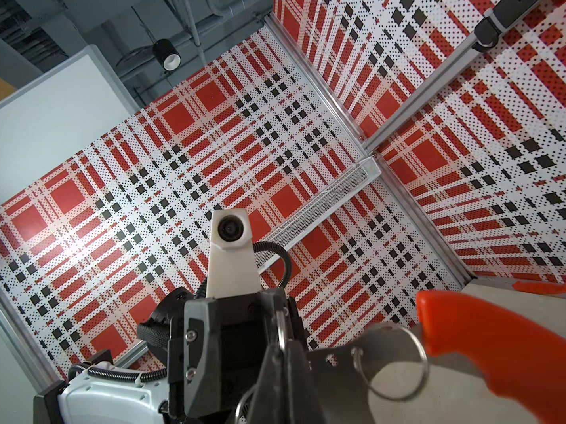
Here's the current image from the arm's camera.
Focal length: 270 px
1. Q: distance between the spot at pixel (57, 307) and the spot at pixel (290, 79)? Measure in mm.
891 millimeters
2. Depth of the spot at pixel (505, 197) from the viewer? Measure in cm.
54.5 centimeters
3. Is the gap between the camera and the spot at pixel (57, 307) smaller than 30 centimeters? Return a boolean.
False
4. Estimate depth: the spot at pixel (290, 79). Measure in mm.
836 millimeters
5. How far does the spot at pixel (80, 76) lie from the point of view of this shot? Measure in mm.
821 millimeters
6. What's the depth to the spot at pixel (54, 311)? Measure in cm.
70.3 centimeters
